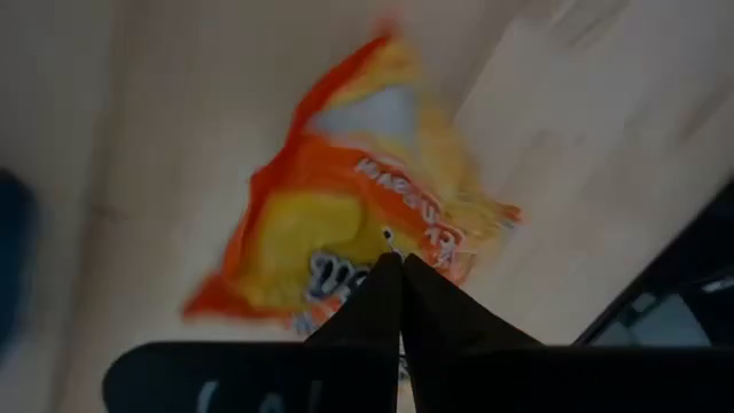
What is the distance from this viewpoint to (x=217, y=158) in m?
0.155

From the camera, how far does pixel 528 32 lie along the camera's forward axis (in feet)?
0.526

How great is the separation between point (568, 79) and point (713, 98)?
0.097 meters

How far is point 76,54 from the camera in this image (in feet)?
0.415

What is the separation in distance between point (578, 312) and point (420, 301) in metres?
0.251

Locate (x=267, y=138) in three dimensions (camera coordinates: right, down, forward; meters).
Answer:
(-0.043, -0.030, 0.156)

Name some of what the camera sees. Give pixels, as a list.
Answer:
- wrapper (379, 247)

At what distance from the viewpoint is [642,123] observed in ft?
0.656

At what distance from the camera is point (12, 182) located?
0.462 feet

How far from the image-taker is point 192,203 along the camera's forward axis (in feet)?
0.532

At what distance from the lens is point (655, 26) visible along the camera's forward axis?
0.567 feet

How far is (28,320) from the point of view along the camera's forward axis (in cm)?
17.0

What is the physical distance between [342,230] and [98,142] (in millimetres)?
100

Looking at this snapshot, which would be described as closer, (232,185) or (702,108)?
(232,185)

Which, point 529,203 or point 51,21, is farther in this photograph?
point 529,203

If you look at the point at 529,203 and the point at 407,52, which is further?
the point at 529,203

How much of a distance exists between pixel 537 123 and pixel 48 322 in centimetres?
25.4

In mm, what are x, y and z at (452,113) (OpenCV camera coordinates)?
(38, -45, 171)
